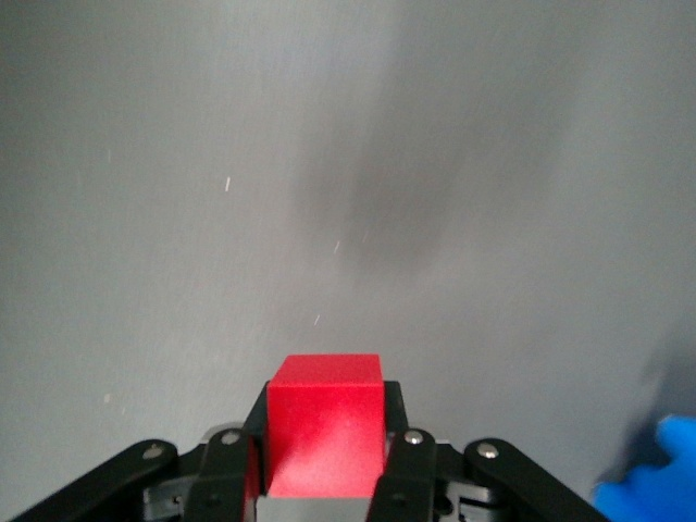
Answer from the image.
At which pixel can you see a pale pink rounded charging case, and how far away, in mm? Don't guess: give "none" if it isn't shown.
none
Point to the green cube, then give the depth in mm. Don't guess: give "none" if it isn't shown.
none
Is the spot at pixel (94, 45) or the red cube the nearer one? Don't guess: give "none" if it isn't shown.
the red cube
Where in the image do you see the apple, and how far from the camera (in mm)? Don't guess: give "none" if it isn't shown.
none
